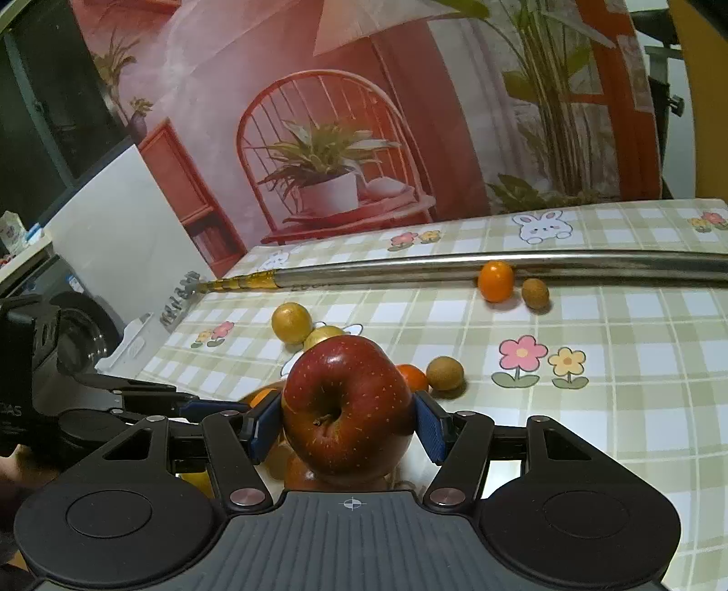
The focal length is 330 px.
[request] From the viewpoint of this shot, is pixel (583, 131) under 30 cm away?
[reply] nope
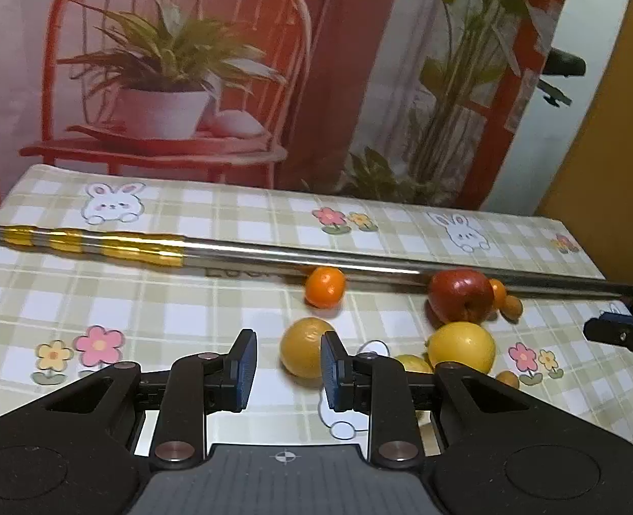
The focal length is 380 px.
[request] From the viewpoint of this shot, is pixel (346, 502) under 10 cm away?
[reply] yep
